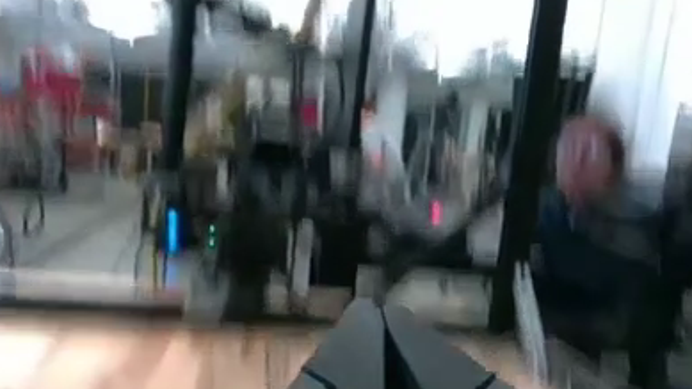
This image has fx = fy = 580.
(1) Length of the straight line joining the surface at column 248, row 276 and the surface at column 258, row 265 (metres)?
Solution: About 0.020 m apart.
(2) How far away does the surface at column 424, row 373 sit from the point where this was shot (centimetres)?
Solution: Estimated at 7.6 cm.
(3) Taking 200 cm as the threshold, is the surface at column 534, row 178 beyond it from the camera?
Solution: No.
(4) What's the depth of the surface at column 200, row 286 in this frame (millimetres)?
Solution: Somewhere near 734 mm.
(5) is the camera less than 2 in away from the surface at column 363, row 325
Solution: No.
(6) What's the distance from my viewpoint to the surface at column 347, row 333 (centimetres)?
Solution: 8.9 cm.
